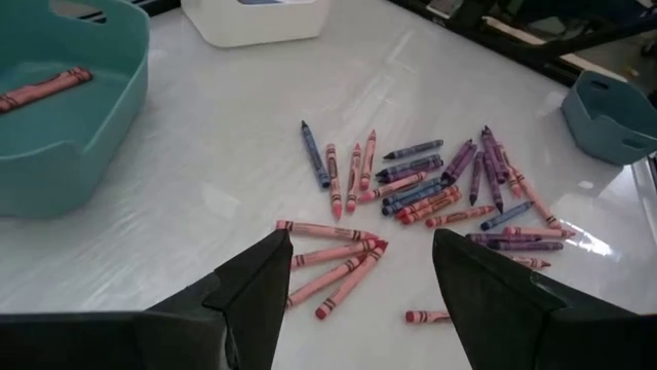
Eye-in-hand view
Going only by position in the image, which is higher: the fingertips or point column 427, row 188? point column 427, row 188
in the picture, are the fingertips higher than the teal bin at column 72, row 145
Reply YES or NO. NO
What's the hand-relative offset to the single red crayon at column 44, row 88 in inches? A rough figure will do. left 12 inches / up 1 inch / forward 9 inches
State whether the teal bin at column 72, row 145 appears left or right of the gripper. left
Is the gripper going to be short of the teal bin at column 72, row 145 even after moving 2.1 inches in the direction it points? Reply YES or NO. YES
